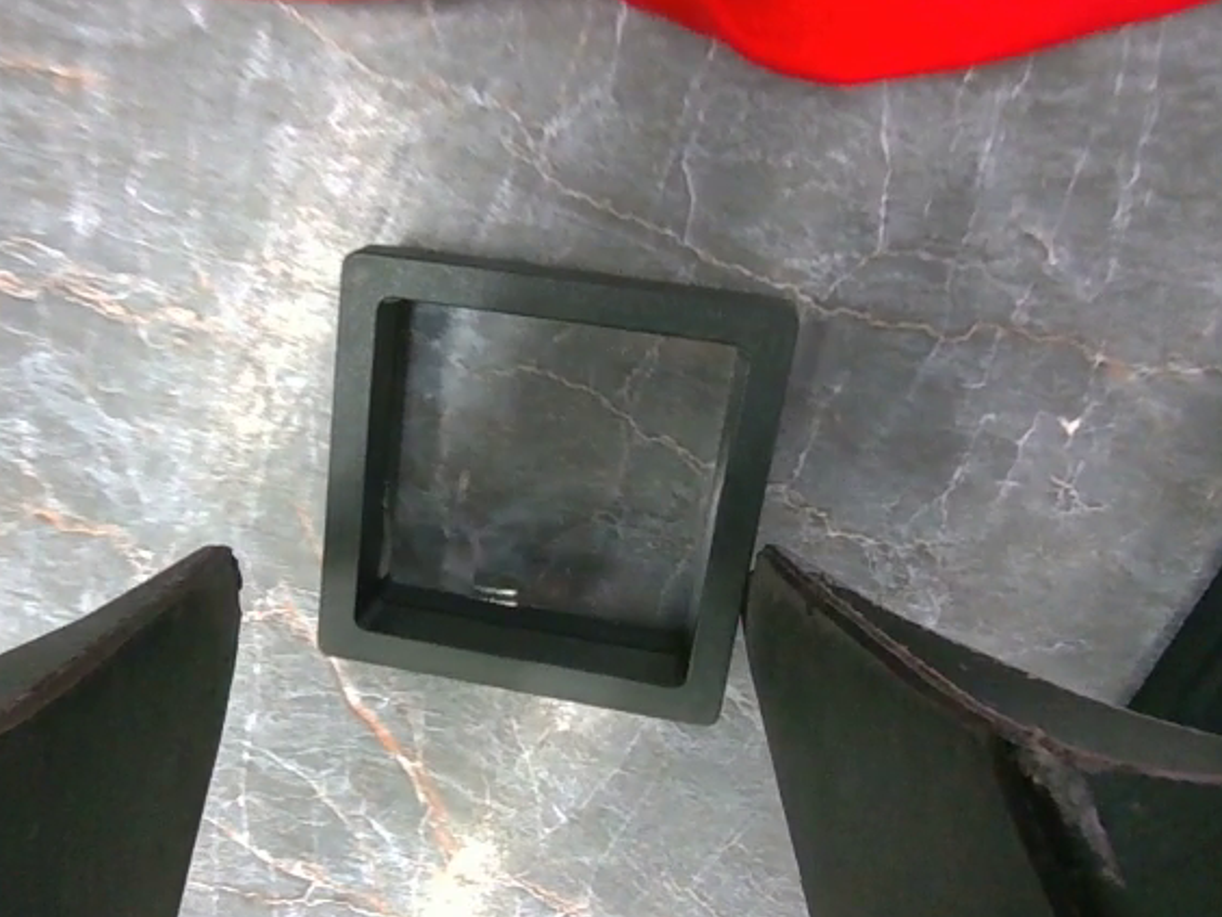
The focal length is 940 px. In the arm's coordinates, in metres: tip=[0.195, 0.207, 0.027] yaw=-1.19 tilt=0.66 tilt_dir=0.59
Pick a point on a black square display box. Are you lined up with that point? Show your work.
Black square display box: at (564, 655)
Spot straight below the gripper: (510, 521)
Offset right in the image ≈ 0.011 m
Offset up in the image ≈ -0.019 m
Image right, in the arm's axes = (cos(yaw), sin(yaw)) = (cos(-1.19), sin(-1.19)) = (0.372, -0.928)
Image up, in the arm's axes = (-sin(yaw), cos(yaw)) = (0.928, 0.372)
Move = offset right × image right + offset up × image up = 0.011 × (0.372, -0.928) + (-0.019) × (0.928, 0.372) = (-0.014, -0.017) m
Goal = tip + move = (0.195, 0.207) + (-0.014, -0.017) = (0.181, 0.190) m
Distance to move = √((-0.014)² + (-0.017)²) = 0.022 m
Lined up (within 0.02 m)? 0.022 ≥ 0.02, so no
